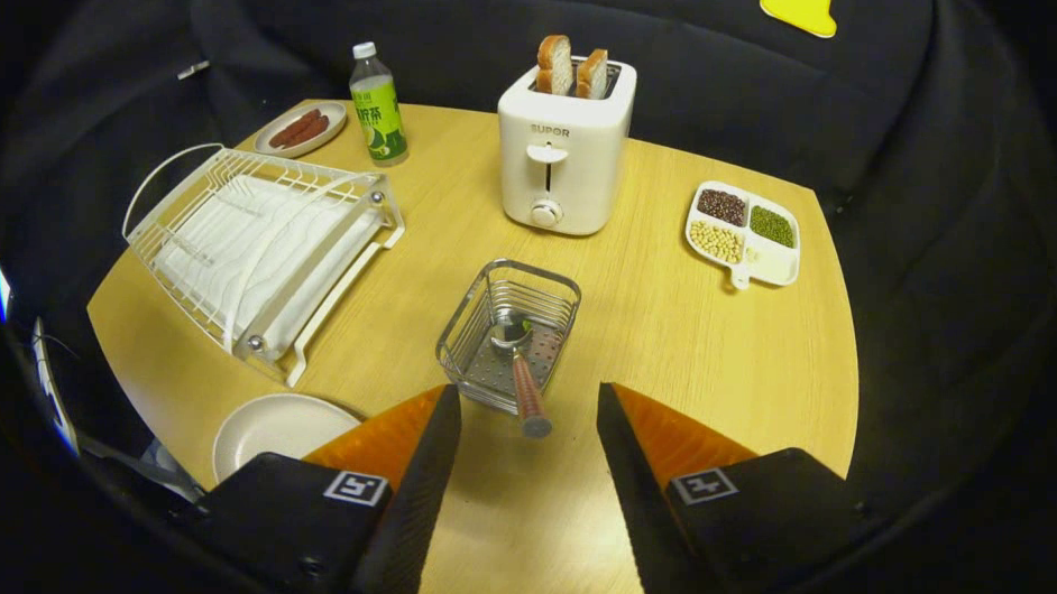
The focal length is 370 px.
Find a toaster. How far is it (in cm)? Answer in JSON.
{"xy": [563, 131], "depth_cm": 30.1}
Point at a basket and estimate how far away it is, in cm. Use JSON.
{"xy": [254, 243], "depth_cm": 37.6}
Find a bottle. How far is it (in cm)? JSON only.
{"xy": [374, 89], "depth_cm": 40.4}
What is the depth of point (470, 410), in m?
0.262
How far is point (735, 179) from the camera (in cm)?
47.5
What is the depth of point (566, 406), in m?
0.265
